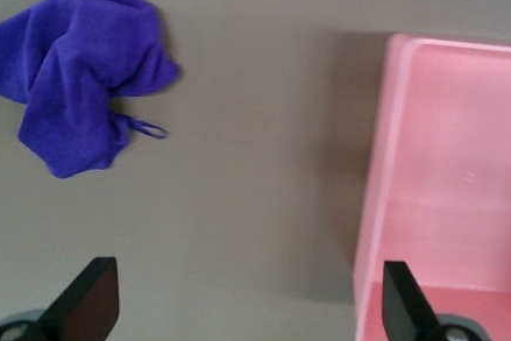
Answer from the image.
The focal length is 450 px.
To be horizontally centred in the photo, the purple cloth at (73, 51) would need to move right.
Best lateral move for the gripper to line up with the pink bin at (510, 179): right.
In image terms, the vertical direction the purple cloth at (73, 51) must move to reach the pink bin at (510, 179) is down.
